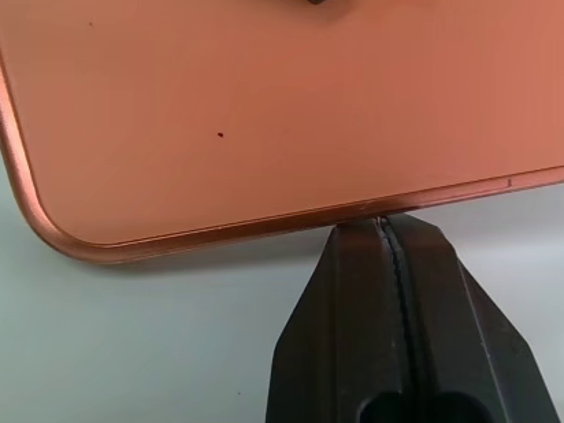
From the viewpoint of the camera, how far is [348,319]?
0.213 feet

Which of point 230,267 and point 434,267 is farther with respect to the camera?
point 230,267

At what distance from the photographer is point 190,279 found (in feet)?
0.332

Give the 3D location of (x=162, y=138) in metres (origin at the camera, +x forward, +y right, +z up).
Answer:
(0.086, -0.018, 0.011)

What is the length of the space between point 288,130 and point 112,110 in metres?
0.027

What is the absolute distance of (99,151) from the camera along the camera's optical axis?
0.278ft

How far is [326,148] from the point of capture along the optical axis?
0.088 metres

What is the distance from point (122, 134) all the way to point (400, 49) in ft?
0.150

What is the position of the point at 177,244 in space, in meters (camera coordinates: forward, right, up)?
(0.089, -0.017, -0.005)

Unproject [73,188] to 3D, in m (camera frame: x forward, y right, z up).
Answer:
(0.086, -0.032, 0.004)

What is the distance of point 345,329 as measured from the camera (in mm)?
64

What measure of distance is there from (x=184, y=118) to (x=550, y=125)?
0.061 meters

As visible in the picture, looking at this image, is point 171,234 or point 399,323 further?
point 171,234

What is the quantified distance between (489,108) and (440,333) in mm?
43

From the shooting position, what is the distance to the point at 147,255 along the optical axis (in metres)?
0.090

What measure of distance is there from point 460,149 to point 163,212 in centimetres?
5.0

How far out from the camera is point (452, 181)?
90 millimetres

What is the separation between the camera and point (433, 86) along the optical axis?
0.086 meters

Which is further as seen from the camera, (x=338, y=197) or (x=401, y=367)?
(x=338, y=197)

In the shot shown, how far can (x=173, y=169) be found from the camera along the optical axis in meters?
0.087
